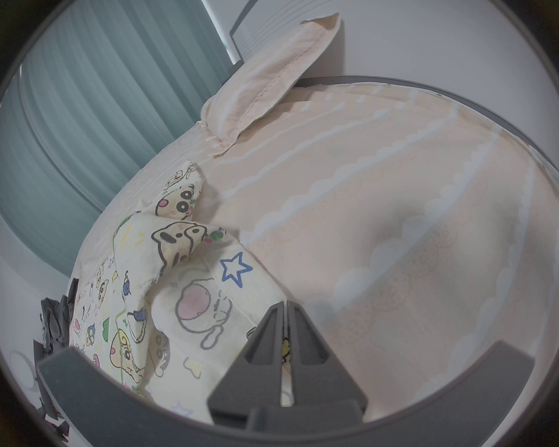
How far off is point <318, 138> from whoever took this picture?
7.3 inches.
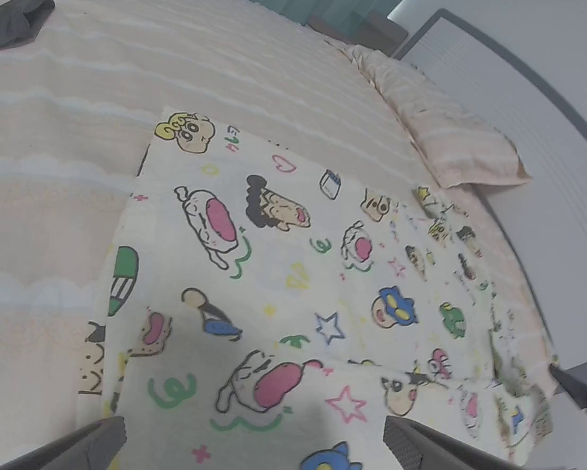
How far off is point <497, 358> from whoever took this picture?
12.5 inches.
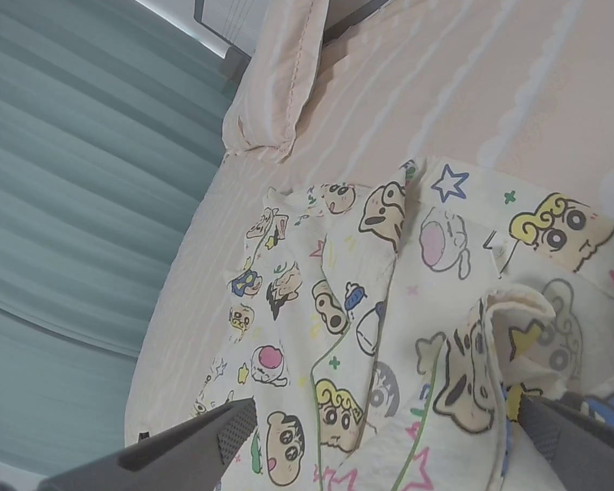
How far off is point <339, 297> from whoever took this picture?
7.4 inches.
